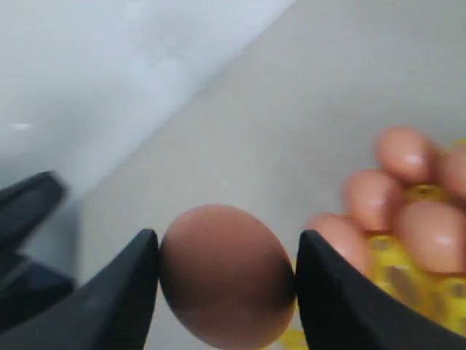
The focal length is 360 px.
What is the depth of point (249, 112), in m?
0.558
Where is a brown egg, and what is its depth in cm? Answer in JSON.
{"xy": [227, 276], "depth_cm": 10.0}
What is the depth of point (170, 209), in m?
0.522
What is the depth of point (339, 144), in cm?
39.6
